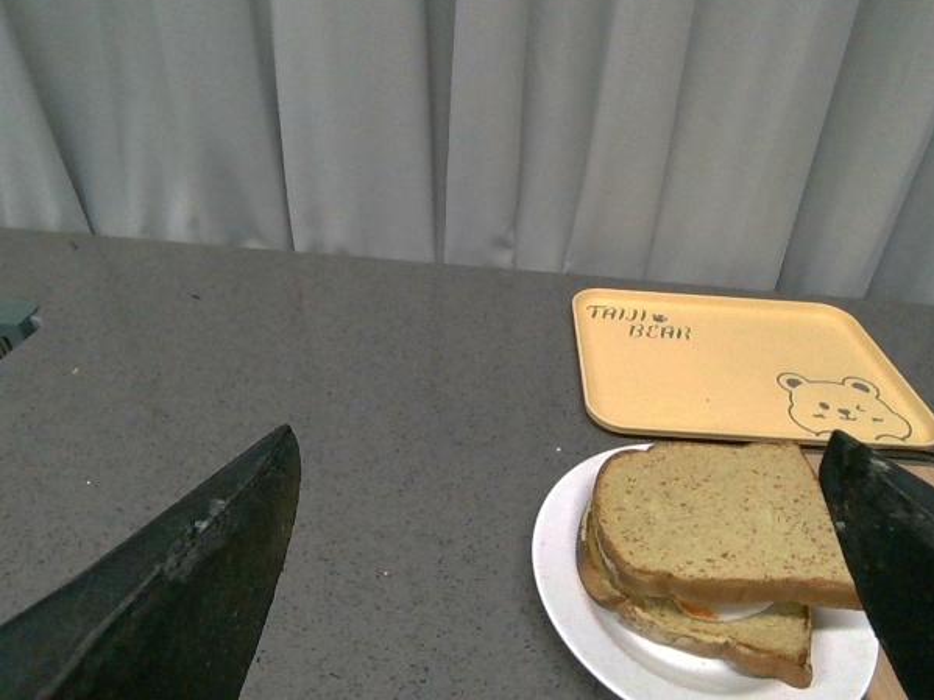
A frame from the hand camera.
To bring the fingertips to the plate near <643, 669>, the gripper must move 6.7 centimetres to the right, 25.0 centimetres down and 11.6 centimetres forward.
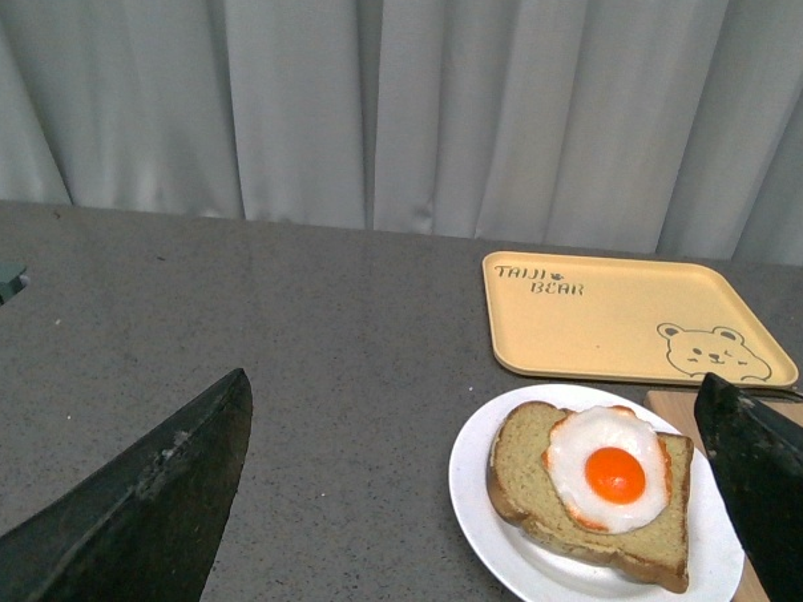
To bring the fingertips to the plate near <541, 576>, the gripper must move 6.6 centimetres to the right, 25.4 centimetres down and 11.8 centimetres forward.
